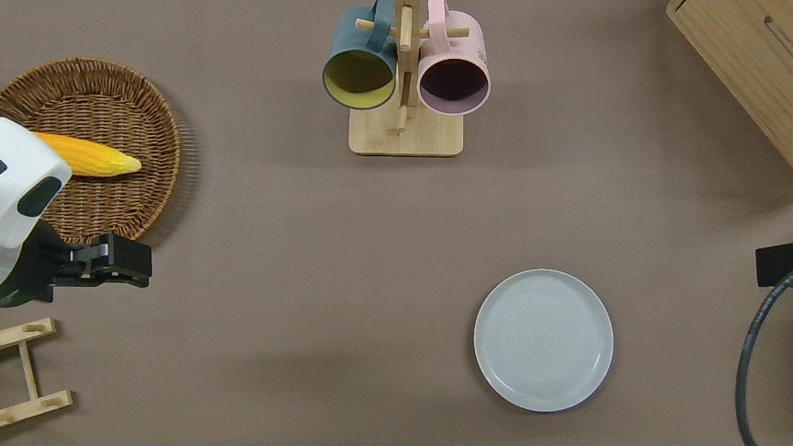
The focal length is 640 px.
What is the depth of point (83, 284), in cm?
52.6
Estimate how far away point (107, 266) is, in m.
0.500
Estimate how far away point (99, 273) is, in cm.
53.3
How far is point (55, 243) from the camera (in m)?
0.480
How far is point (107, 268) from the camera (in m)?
0.503
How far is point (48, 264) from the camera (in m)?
0.470
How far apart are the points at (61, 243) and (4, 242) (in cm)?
7.7
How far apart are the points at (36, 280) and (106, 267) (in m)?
0.049
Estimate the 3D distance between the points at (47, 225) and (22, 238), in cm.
5.8
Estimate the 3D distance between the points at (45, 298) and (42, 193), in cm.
20.9
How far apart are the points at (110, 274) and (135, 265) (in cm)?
2.9
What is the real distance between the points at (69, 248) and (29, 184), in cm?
9.6
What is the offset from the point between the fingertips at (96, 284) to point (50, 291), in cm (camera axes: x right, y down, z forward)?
-4.3, 0.7, -0.2
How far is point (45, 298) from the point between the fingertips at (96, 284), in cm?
4.5
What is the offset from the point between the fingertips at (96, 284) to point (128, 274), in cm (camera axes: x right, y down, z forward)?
5.2, -1.4, -4.8
